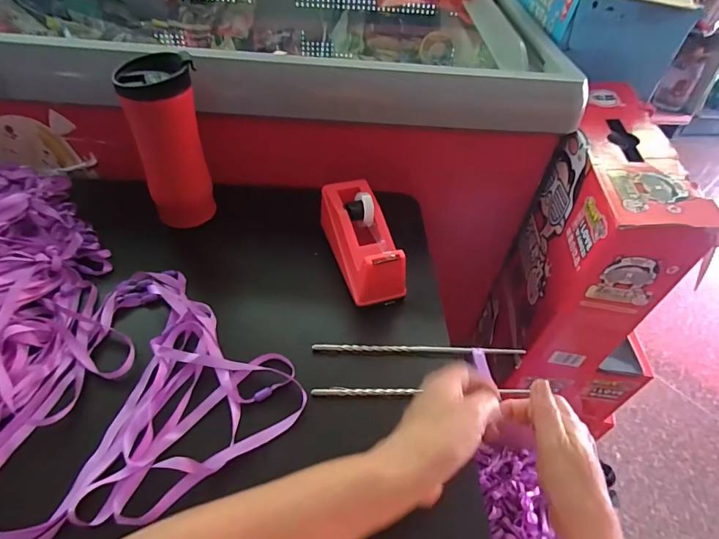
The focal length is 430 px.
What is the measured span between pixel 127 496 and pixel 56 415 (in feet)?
0.344

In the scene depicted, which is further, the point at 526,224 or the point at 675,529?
the point at 675,529

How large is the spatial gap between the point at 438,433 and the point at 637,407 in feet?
4.462

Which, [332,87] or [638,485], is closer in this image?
[332,87]

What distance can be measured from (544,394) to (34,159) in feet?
2.421

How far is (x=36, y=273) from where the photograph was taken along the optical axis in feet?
1.459

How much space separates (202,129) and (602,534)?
0.627 metres

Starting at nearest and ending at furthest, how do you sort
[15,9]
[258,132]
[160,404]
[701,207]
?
[160,404] → [701,207] → [258,132] → [15,9]

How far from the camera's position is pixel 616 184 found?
48.9 centimetres

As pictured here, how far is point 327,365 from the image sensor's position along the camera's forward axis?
0.492 metres

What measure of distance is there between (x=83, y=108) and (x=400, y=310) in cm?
51.2

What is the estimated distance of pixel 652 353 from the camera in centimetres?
150.7

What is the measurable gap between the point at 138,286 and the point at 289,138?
1.185ft

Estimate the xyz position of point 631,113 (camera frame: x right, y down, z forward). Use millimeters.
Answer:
(390, -223, 610)

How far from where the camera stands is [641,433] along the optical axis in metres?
1.260

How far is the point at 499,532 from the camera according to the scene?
698mm

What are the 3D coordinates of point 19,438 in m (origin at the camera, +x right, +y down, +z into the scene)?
(-0.289, 0.144, 0.362)

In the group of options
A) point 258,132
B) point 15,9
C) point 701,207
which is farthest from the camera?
point 15,9

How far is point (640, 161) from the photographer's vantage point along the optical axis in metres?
0.527

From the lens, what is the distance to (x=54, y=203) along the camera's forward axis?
0.514 metres

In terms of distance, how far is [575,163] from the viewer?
569 millimetres

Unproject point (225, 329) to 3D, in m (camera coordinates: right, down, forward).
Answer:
(-0.246, 0.111, 0.781)
